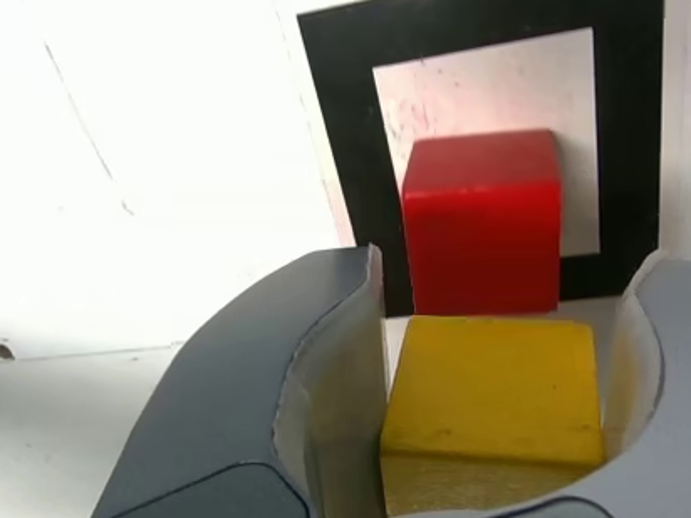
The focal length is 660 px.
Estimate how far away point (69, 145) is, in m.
0.22
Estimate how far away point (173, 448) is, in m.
0.08
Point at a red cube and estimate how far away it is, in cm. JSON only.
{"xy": [480, 195], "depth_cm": 16.7}
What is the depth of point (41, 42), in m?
0.20
